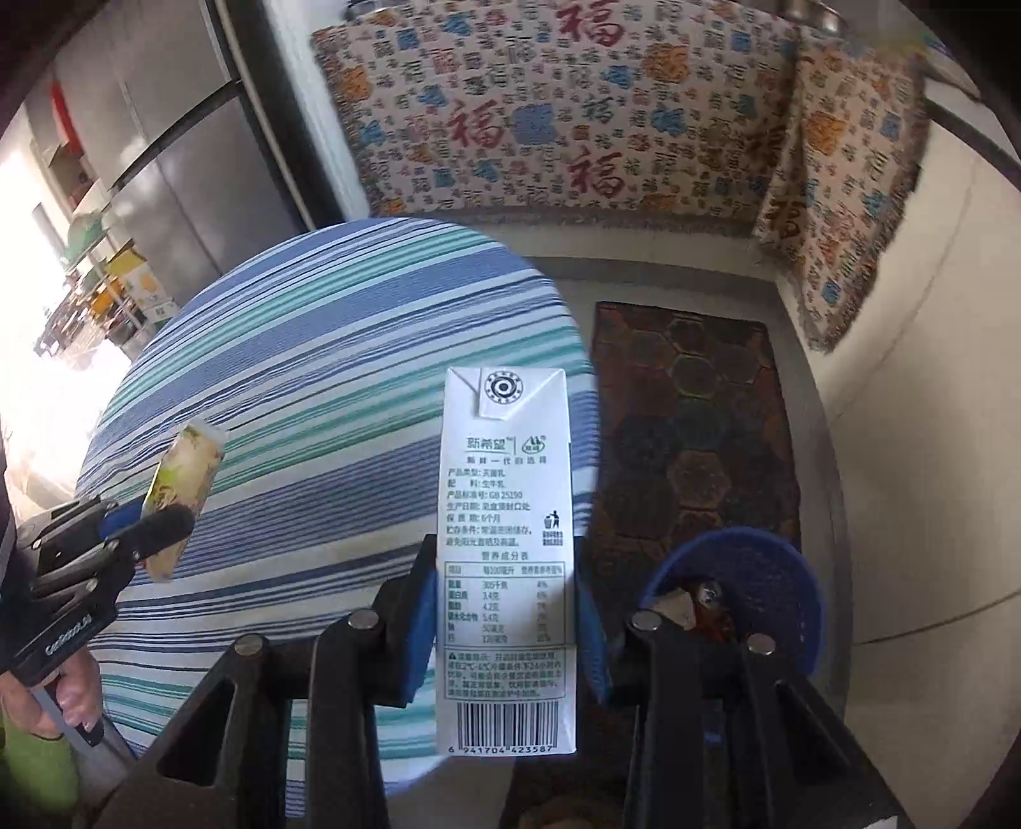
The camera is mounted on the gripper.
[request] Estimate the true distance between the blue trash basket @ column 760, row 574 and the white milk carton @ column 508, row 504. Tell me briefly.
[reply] Best guess: 46.3 cm.
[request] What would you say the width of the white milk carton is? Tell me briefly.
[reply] Close to 4.0 cm.
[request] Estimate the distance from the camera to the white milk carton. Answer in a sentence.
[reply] The depth is 11.5 cm.
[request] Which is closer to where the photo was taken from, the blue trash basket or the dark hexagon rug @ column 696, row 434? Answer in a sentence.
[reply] The blue trash basket is closest.
